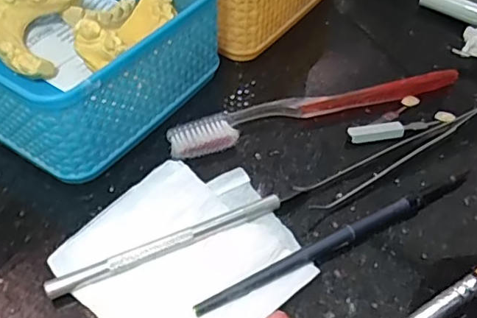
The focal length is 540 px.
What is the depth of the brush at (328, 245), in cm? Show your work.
Edges: (195, 313), (465, 178)
Real span across the view: about 15.0 cm
Span in pixels = sqrt((465 - 195)^2 + (313 - 178)^2) = 302 px
Depth = focal length * real span / span in pixels = 540 * 15.0 / 302 = 26.8 cm
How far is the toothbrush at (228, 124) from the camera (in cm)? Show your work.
Edges: (170, 148), (455, 69)
Real span across the view: about 17.9 cm
Span in pixels = sqrt((455 - 170)^2 + (148 - 69)^2) = 296 px
Depth = focal length * real span / span in pixels = 540 * 17.9 / 296 = 32.7 cm
